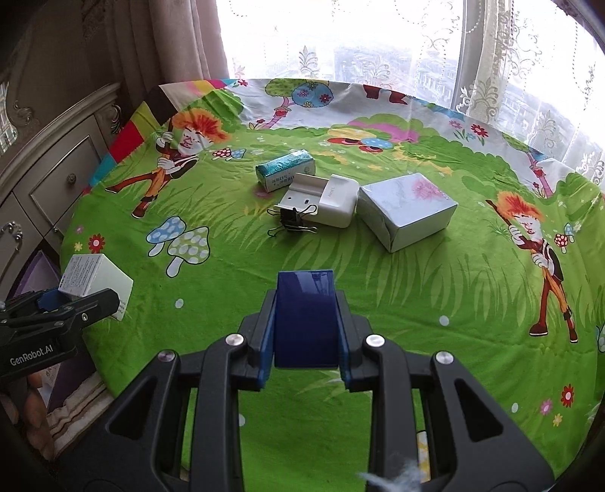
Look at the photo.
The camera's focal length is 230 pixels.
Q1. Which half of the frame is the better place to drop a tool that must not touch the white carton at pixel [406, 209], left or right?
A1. left

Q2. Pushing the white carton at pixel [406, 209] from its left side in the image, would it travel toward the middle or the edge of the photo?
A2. the edge

